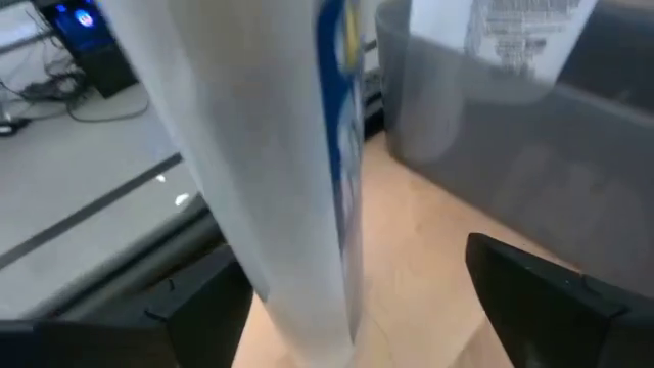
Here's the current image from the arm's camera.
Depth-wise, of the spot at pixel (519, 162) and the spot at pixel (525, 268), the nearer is the spot at pixel (525, 268).
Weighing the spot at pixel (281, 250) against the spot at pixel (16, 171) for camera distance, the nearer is the spot at pixel (281, 250).
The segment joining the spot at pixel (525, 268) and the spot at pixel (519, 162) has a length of 0.081 meters.
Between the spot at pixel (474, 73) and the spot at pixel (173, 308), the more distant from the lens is the spot at pixel (474, 73).
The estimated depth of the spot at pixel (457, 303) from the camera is 0.145 meters.
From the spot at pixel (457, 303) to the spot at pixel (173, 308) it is 0.123 meters.
